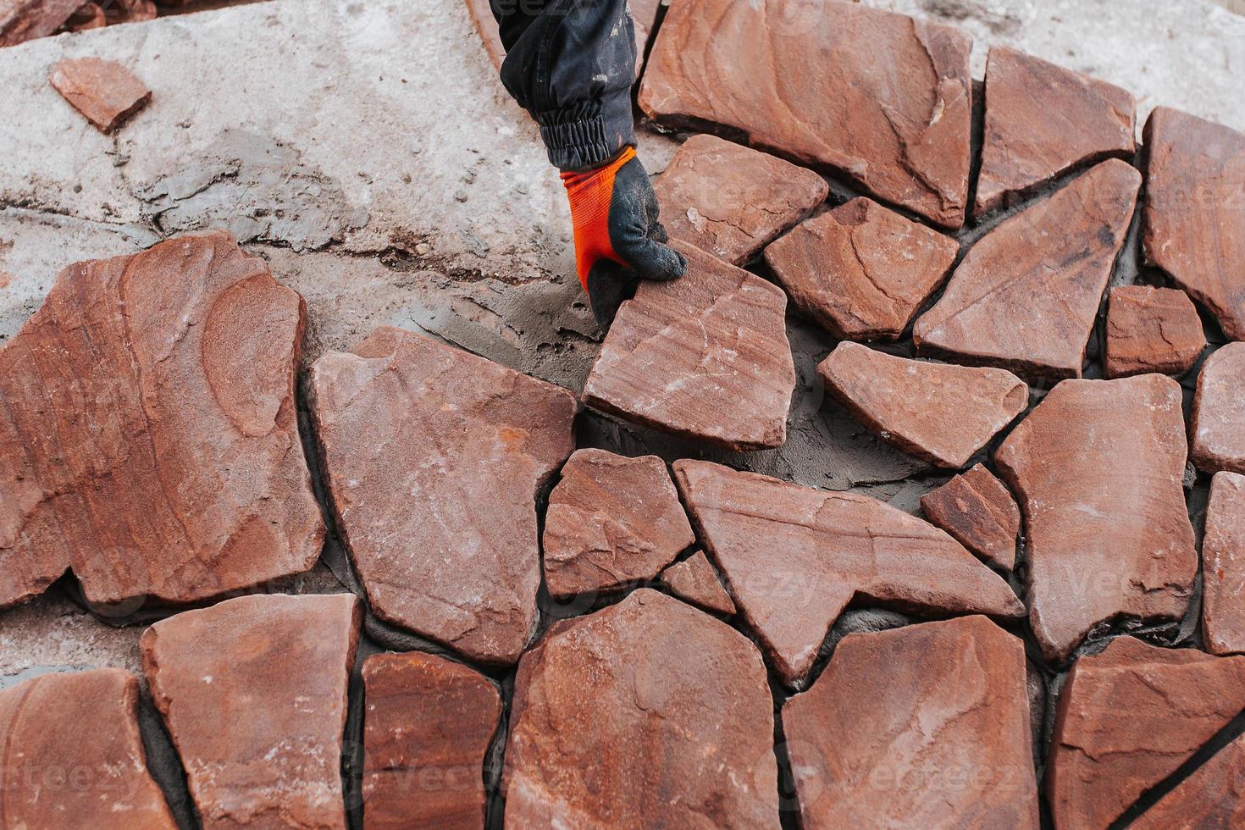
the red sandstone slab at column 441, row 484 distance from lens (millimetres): 1139
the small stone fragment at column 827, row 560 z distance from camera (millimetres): 1136
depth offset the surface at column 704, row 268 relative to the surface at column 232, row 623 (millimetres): 199
